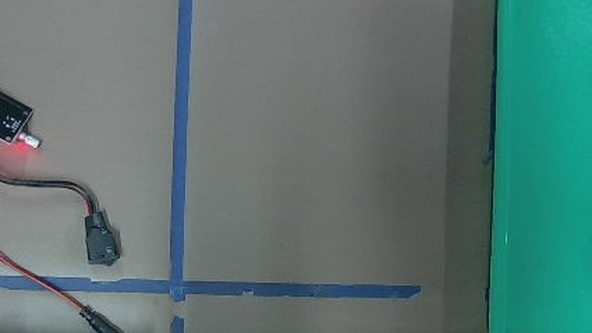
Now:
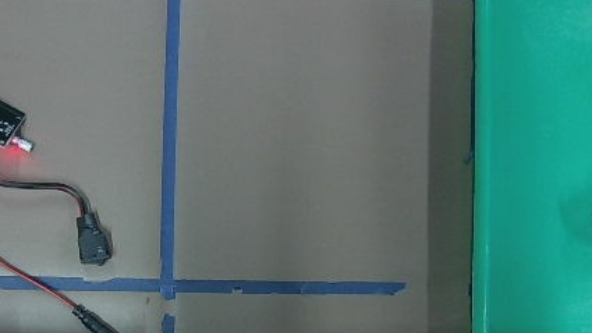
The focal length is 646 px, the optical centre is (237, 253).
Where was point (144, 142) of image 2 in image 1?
[154, 139]
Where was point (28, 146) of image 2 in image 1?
[35, 143]
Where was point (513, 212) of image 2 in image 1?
[532, 214]
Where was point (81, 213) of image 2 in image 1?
[89, 212]
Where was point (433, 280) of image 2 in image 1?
[449, 284]
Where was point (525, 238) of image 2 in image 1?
[544, 242]
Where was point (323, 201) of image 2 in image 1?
[338, 201]
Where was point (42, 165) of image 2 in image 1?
[49, 162]
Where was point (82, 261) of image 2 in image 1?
[90, 261]
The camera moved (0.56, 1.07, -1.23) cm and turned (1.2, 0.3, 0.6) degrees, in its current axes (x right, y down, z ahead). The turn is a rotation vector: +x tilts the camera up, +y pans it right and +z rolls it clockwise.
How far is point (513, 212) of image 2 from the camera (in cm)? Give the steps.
Match in image 1: (532, 214)
Lens distortion: small
Without the rotation = (532, 214) rotated by (-1.2, -0.3, -0.6) degrees = (527, 225)
Disparity in x = 527 - 513 = 14 px
Pixels from centre = 527 - 237 = 290 px
Depth = (focal length × move right - pixels from centre × move ahead) / disparity = (646 × 0.56 - 290 × (-1.23)) / 14 = (361.76 - (-356.7)) / 14 = 718.46 / 14 = 51.3 cm
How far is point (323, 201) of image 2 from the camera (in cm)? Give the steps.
Match in image 1: (338, 201)
Lens distortion: small
Without the rotation = (338, 201) rotated by (-1.2, -0.3, -0.6) degrees = (334, 214)
Disparity in y = 214 - 201 = 13 px
Pixels from centre = 214 - 253 = -39 px
Depth = (focal length × move down - pixels from centre × move ahead) / disparity = (646 × 1.07 - (-39) × (-1.23)) / 13 = (691.22 - 47.97) / 13 = 643.25 / 13 = 49.5 cm
